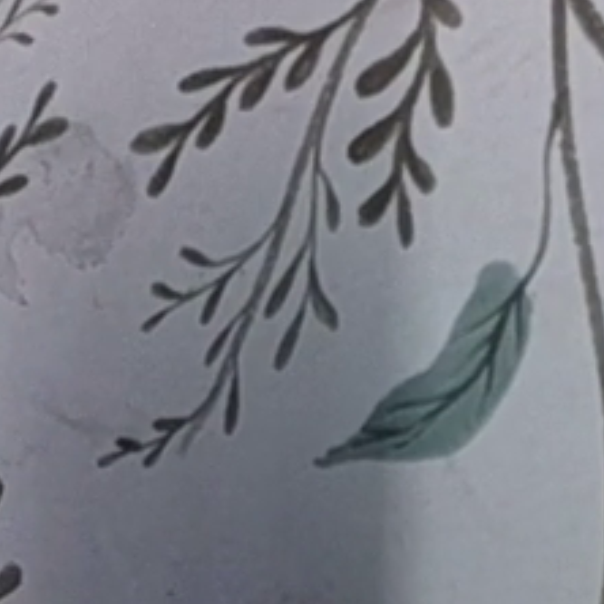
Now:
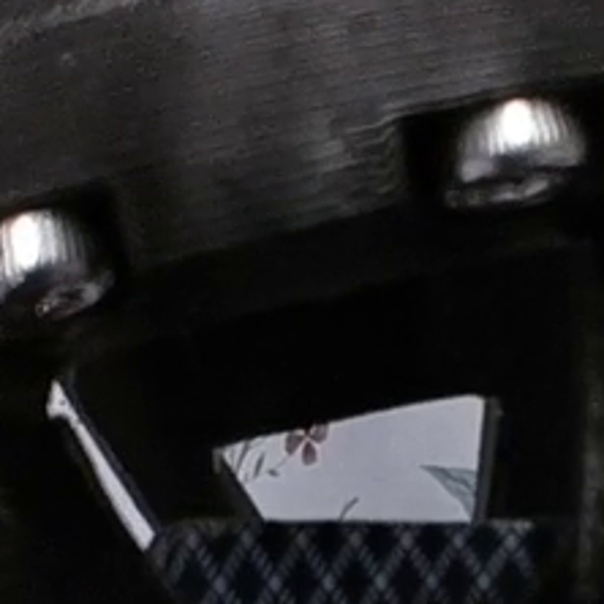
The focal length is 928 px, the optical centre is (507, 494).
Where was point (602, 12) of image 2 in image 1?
moved
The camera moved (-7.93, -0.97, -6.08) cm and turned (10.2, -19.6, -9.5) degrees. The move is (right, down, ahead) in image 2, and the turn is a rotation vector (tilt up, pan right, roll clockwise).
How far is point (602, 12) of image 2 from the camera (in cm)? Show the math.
In image 1: it moved, so can't triangulate
Depth by eye ~ 3.6 cm
